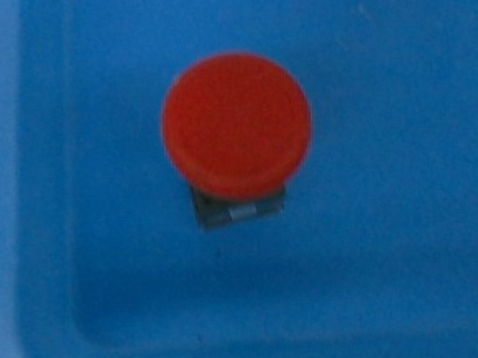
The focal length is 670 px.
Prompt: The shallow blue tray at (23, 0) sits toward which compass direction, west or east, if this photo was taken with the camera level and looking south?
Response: East

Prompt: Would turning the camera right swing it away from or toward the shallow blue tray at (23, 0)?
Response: Away from

